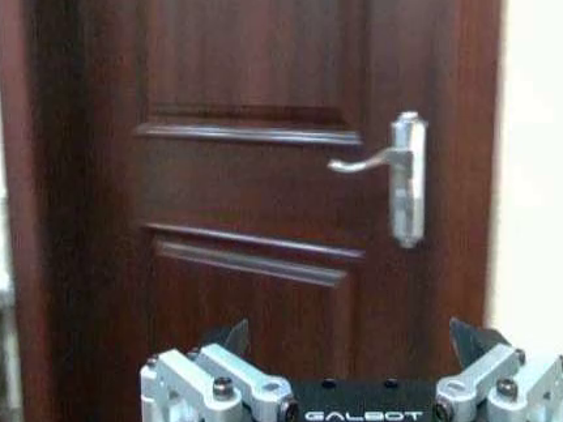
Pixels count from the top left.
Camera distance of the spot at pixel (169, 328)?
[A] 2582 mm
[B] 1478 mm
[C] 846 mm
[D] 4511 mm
C
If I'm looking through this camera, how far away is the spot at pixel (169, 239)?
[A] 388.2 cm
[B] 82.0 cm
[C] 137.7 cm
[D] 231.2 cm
B
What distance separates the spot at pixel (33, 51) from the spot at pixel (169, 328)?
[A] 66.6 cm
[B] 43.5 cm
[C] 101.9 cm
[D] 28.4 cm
B
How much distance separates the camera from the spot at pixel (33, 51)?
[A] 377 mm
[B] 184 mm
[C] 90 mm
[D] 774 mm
D
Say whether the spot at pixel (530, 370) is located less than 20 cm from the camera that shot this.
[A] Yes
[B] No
A
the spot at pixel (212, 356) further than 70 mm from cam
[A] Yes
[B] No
A
